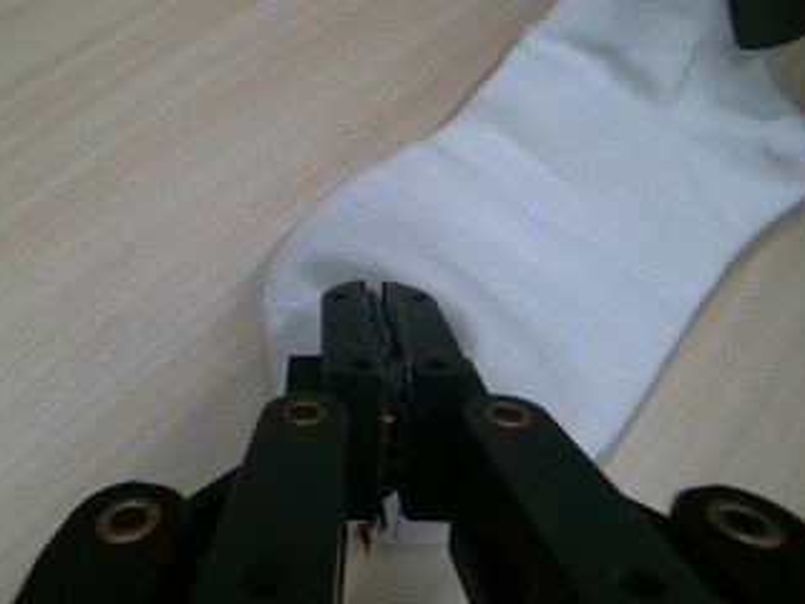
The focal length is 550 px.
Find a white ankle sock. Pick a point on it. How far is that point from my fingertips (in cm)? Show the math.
Where the fingertips would meet: pixel (373, 338), depth ≈ 11.4 cm
White ankle sock: pixel (569, 212), depth ≈ 14.0 cm
Forward = object depth - fingertip depth = 14.0 - 11.4 = 2.6 cm
Right of the fingertips ≈ 5.3 cm
Down from the fingertips ≈ -3.1 cm
Total distance = √(forward² + right² + down²) = √(2.6² + 5.3² + (-3.1)²) = 6.7 cm
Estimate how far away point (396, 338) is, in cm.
8.8
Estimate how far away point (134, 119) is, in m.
0.150
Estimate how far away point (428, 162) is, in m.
0.137
